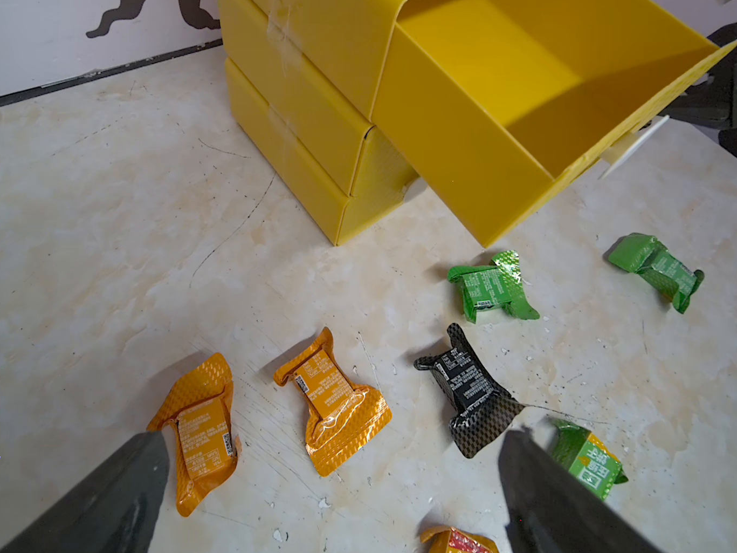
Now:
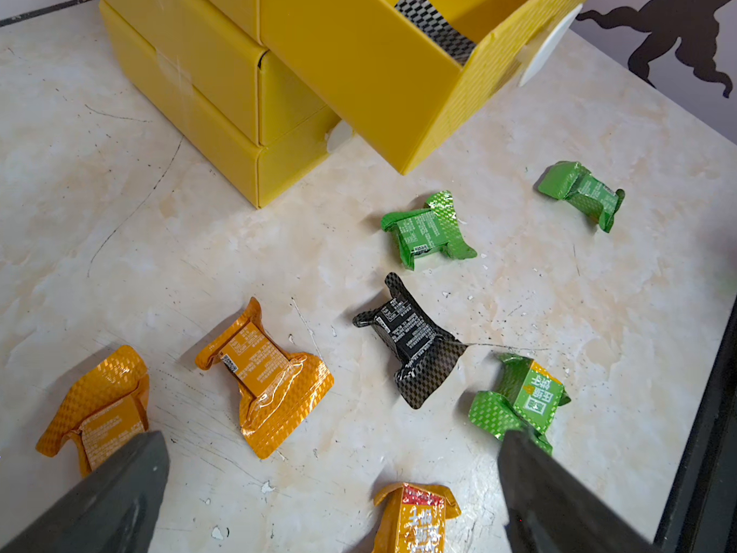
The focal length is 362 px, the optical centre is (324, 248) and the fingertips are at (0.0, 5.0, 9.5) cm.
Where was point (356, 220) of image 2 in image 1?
[423, 267]
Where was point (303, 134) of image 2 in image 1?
[384, 185]
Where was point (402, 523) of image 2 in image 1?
out of view
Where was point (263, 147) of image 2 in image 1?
[352, 197]
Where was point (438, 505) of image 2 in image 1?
out of view
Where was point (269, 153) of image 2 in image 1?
[355, 202]
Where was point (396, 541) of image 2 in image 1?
out of view
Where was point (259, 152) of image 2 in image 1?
[348, 201]
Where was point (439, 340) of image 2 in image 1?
[495, 396]
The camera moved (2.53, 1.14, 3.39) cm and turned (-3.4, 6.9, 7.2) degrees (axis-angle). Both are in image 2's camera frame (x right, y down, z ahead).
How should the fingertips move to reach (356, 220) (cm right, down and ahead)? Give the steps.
In image 1: (423, 267)
Lens distortion: small
Without the rotation = (423, 267) rotated by (3.4, -6.9, -7.2) degrees = (378, 236)
Shift in x = 378 - 356 = 22 px
Pixels from centre = 378 - 324 = 54 px
Depth = (focal length * move right - pixels from centre * move ahead) / shift = (362 * 2.53 - 54 * 3.39) / 22 = (915.86 - 183.06) / 22 = 732.8 / 22 = 33.3 cm
Right of the camera ~ 3.0 cm
Down from the camera ~ -2.4 cm
Offset = (right, down, depth) - fingertips = (3.0, -2.4, 33.3) - (0.0, 5.0, 9.5) = (3.0, -7.4, 23.8) cm
Is that point where the fingertips would close? no
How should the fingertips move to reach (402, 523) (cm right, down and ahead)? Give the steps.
In image 1: out of view, so can't triangulate
Depth ~ 22.1 cm
Right of the camera ~ 4.8 cm
Down from the camera ~ 15.7 cm
Offset = (right, down, depth) - fingertips = (4.8, 15.7, 22.1) - (0.0, 5.0, 9.5) = (4.8, 10.7, 12.6) cm
Is that point where the fingertips would close? no
